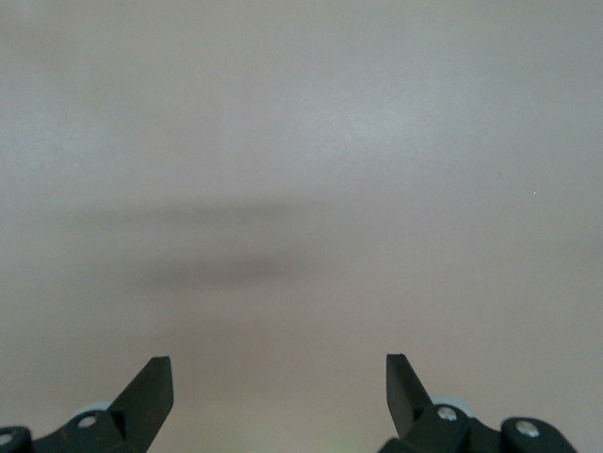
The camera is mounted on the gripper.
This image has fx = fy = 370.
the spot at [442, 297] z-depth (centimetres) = 62
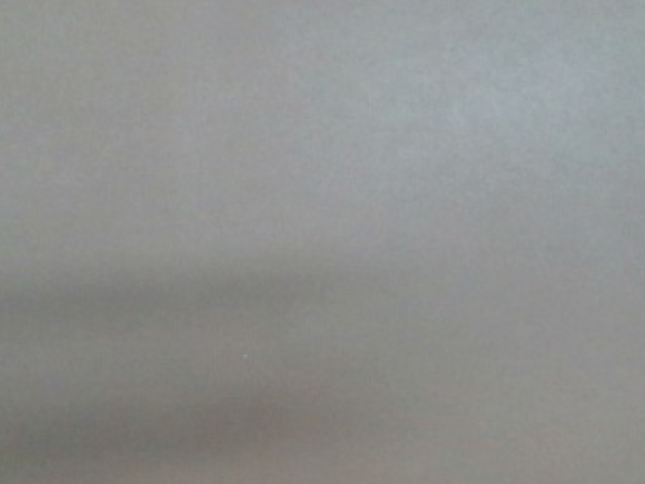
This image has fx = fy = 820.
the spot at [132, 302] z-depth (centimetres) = 61
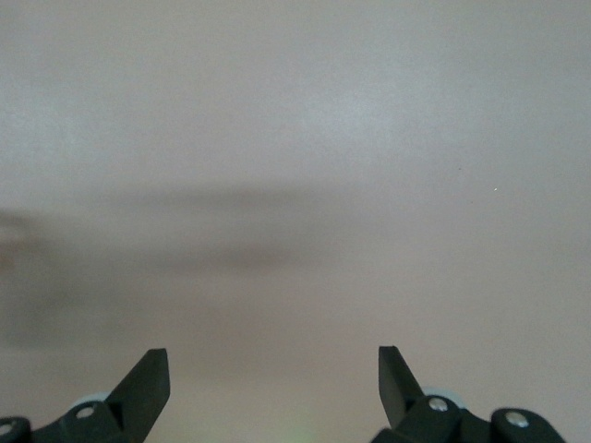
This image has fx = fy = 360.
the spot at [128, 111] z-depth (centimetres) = 55
